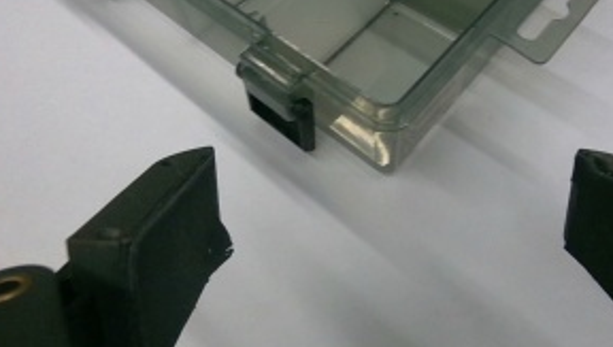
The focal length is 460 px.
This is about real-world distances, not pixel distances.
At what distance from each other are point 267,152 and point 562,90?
10.6 centimetres

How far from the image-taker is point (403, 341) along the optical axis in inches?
4.99

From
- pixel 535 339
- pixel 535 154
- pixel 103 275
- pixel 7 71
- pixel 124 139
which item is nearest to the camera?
pixel 103 275

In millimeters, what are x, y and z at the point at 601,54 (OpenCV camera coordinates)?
(109, -44, 157)

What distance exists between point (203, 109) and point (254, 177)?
0.114 ft

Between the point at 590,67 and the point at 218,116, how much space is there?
13.5cm

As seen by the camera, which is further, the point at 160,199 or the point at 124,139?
the point at 124,139

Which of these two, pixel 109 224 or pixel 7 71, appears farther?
pixel 7 71

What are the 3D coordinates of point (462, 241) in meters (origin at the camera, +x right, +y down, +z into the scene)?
(0.047, 0.020, 0.136)

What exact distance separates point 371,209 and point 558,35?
0.247 feet

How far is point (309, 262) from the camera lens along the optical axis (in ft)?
0.459

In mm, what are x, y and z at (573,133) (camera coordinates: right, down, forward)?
(90, -13, 146)

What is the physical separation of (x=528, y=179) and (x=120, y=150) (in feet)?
0.451

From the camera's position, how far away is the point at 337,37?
0.165 m

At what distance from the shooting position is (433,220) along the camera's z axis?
0.459ft

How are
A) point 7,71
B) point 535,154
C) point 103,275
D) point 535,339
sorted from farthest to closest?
point 7,71 > point 535,154 > point 535,339 > point 103,275

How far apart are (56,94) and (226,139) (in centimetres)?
7.0

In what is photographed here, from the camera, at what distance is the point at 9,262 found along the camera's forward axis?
6.02 inches

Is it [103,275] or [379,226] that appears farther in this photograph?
[379,226]

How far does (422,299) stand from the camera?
0.131m

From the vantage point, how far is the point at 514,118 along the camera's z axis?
0.495 ft

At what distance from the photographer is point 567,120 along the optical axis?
0.148 meters

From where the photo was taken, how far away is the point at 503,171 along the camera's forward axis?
5.64 inches
